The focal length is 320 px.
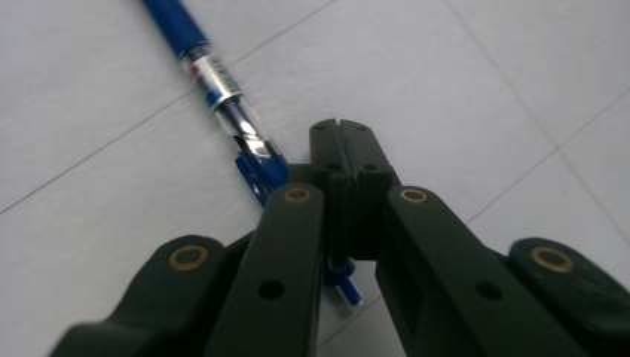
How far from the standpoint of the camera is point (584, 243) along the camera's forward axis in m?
0.117

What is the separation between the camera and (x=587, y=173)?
12.0 centimetres

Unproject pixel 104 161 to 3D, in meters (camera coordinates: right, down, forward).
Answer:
(-0.068, -0.006, 0.103)

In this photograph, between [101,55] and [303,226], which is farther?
[101,55]

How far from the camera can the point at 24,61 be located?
0.104 meters

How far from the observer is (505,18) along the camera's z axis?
0.401ft

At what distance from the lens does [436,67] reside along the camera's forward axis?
11.8cm

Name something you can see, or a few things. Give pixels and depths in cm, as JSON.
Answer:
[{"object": "blue pen", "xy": [214, 73], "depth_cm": 10.5}]

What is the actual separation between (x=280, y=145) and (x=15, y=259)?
0.088 m

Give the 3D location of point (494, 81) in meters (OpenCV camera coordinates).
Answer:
(0.067, -0.036, 0.119)

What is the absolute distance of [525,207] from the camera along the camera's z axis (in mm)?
116

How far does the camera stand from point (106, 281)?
0.327 feet

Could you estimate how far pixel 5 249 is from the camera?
0.321ft

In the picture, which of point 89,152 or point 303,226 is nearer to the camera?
point 303,226

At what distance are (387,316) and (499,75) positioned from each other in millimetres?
97

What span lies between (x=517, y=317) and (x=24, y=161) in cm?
13.5

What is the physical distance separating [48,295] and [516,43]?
182 mm

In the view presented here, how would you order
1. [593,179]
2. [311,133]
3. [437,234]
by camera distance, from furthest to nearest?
1. [593,179]
2. [311,133]
3. [437,234]
